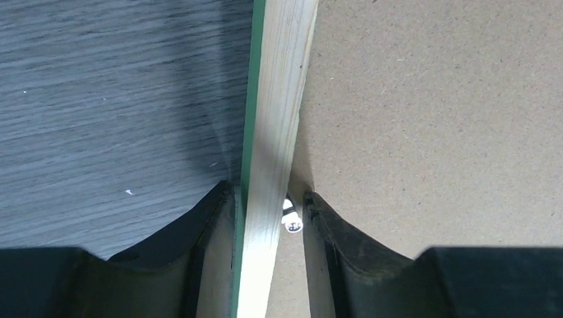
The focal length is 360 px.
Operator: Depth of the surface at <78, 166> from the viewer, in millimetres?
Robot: Close to 133 millimetres.
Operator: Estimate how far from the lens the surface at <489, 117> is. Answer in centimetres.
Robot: 15.2 centimetres or so.
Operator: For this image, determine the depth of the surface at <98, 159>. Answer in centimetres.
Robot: The camera is 13.3 centimetres from the surface at <98, 159>.
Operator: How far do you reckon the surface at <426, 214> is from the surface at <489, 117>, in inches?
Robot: roughly 2.2 inches
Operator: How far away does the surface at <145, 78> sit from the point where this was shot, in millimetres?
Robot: It's 118 millimetres away.
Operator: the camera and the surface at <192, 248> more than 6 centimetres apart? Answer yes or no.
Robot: Yes.
